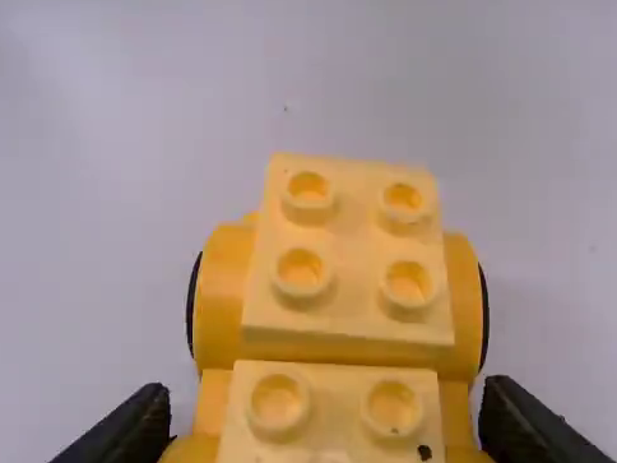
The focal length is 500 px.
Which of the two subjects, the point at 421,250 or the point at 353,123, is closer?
the point at 421,250

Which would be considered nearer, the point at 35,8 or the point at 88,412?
the point at 88,412

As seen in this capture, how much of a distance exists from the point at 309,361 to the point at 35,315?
0.09 metres

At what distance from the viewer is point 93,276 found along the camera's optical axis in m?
0.14

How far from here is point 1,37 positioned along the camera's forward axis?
0.22 m

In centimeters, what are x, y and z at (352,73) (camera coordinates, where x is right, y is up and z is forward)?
(1.7, 6.2, 19.6)

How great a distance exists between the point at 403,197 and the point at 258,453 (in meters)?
0.05

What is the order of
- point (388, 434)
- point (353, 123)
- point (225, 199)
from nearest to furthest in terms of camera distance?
point (388, 434), point (225, 199), point (353, 123)

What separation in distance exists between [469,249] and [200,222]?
0.266 ft

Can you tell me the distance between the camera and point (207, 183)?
0.16 meters

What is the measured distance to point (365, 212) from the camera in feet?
0.29

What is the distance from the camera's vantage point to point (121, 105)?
0.613 feet

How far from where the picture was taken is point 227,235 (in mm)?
102

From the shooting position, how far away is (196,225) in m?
0.15

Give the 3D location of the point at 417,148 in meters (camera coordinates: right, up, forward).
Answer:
(0.037, 0.028, 0.167)

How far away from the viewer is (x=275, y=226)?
8.6cm

